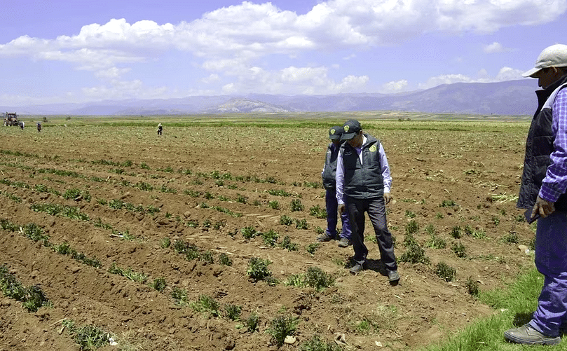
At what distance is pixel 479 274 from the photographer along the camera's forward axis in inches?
274

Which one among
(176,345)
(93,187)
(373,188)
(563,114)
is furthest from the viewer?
(93,187)

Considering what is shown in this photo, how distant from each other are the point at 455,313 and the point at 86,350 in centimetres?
448

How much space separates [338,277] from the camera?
6.57m

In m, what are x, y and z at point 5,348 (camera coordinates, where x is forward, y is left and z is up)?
(4.95, 3.14, -1.96)

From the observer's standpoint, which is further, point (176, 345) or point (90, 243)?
point (90, 243)

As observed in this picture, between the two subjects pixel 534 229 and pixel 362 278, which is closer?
pixel 362 278

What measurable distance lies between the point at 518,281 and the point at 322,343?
3.59m

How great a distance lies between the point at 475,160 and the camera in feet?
64.7

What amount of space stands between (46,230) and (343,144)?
620 centimetres

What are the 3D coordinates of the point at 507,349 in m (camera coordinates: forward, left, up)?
(4.59, -2.35, -1.82)

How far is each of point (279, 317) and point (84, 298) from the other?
274cm

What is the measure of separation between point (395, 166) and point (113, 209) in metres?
11.8

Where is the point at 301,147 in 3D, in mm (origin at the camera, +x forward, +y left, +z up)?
(26719, -1111, 1709)

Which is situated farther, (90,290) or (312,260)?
(312,260)

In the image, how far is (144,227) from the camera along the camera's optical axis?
8.98 m

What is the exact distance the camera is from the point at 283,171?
16.5 metres

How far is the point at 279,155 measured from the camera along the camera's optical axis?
2216cm

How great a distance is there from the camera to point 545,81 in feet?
14.4

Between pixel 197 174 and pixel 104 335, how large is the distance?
11.2m

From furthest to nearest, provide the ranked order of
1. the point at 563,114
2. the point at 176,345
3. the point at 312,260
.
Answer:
the point at 312,260, the point at 176,345, the point at 563,114

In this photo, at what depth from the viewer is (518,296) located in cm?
599

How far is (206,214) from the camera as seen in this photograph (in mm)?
9992
